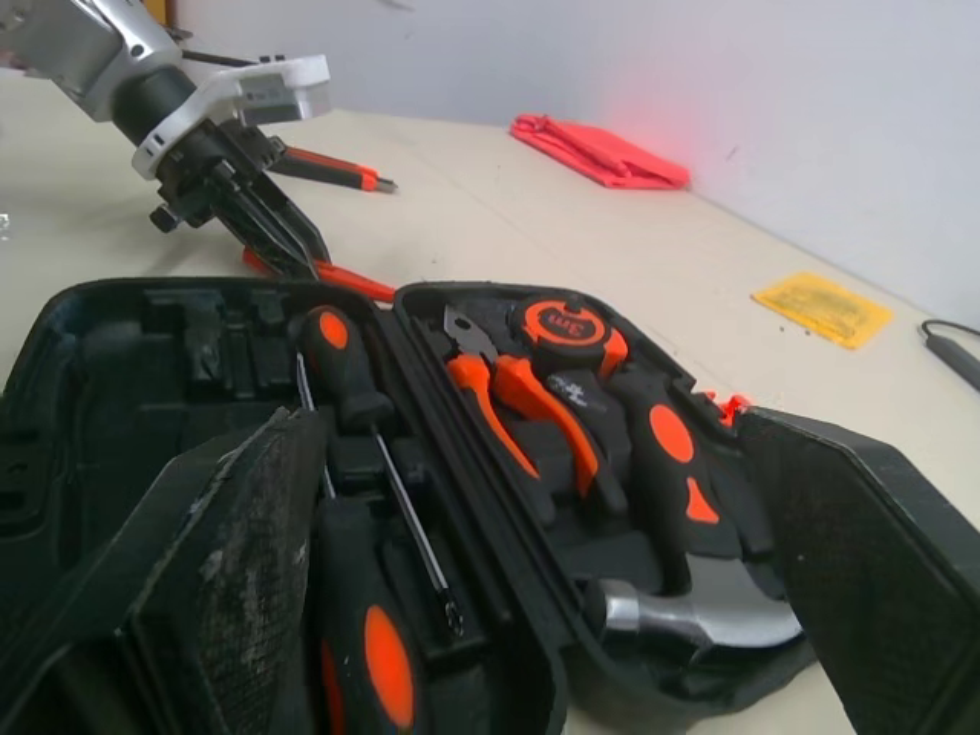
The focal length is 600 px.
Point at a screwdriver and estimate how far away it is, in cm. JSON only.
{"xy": [369, 666], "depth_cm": 15.2}
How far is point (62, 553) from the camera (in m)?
0.166
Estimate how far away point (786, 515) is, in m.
0.085
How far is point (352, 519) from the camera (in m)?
0.192
